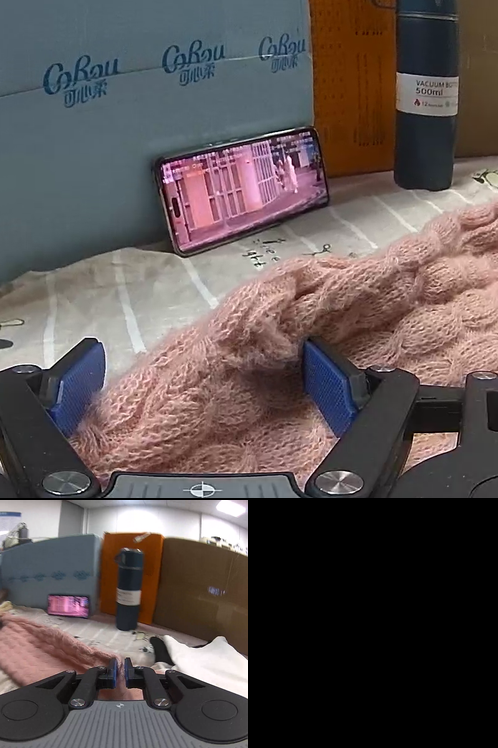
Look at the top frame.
camera range to the grey-blue box near <4, 85> = 9.7 inches
camera range to the phone near <244, 188> = 14.3 inches
camera range to the dark flask near <426, 82> = 15.8 inches
